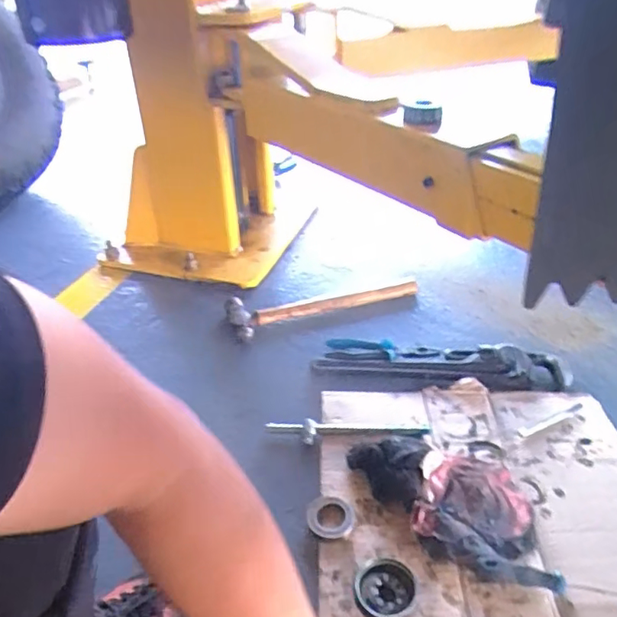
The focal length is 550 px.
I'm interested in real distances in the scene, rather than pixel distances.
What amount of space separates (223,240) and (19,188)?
59.9 cm

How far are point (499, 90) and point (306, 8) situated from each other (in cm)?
49.0

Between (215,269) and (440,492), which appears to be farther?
(215,269)

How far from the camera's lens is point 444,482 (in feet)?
2.424

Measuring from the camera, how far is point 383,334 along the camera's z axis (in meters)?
1.021

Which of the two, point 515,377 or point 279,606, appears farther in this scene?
point 515,377

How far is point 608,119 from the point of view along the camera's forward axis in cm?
41.3

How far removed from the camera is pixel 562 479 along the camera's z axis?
29.50 inches

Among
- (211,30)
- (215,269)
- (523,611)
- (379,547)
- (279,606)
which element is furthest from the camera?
(215,269)

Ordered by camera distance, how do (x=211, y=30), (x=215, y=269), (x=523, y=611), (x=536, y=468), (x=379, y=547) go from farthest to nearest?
(x=215, y=269), (x=211, y=30), (x=536, y=468), (x=379, y=547), (x=523, y=611)

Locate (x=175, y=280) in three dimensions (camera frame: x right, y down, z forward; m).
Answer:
(-0.297, -0.062, 1.219)

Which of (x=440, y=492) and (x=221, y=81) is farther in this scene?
(x=221, y=81)

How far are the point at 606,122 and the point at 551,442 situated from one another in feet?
1.748

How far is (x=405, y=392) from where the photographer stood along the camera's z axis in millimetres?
920

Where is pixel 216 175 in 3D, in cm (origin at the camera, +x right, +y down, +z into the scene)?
(-24.2, -35.0, 143.9)

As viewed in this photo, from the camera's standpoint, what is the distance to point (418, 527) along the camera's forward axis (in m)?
0.688

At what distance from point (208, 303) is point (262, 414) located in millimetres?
358

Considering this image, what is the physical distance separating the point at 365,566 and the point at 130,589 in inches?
10.34

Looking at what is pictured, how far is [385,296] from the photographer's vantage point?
1.138 metres

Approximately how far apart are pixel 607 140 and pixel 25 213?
1512 millimetres

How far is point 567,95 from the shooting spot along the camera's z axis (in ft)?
1.245

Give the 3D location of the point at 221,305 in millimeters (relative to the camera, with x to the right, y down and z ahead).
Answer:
(-180, -7, 1128)

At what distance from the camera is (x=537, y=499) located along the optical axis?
731 mm
